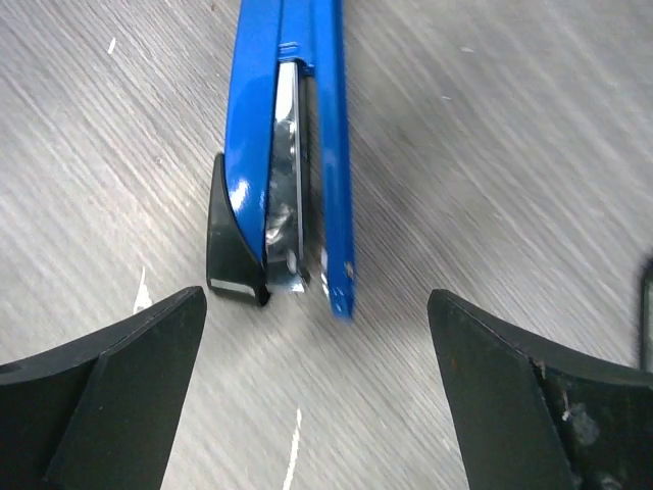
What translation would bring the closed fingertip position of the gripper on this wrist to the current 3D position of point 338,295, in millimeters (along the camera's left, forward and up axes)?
(-9, 7, 0)

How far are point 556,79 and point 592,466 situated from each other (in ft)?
0.539

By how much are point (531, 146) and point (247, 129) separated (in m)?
0.124

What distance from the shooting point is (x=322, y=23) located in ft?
0.492

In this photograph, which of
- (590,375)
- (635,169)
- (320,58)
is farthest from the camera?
(635,169)

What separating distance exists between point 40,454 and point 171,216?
141 mm

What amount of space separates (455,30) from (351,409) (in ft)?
0.597

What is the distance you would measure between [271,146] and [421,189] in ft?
0.231

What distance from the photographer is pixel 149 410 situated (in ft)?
0.341

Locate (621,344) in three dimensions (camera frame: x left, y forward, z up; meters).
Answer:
(-0.138, 0.182, -0.044)

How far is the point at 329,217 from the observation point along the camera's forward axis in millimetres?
156

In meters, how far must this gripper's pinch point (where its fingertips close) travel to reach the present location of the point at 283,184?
0.049

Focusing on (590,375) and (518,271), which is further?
(518,271)

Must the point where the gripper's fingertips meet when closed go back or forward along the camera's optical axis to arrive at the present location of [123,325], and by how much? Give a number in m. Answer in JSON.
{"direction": "back", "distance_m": 0.044}

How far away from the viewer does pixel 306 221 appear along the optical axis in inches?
6.99

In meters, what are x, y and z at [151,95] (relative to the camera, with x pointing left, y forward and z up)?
(0.081, 0.189, 0.073)

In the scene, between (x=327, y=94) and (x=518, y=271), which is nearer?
(x=327, y=94)

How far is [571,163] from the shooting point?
17.6cm

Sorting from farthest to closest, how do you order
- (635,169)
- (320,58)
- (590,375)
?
(635,169) → (320,58) → (590,375)

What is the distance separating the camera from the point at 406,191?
18.3 centimetres

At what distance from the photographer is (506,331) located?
0.326ft

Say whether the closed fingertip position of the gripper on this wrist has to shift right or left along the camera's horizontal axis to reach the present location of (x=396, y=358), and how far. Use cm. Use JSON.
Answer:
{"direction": "right", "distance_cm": 3.8}

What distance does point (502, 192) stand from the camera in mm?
180

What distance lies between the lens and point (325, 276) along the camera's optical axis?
0.159m

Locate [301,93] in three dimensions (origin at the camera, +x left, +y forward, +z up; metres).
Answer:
(0.008, 0.162, 0.063)

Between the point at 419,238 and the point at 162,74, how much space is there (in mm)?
143

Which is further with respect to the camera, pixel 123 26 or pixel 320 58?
pixel 123 26
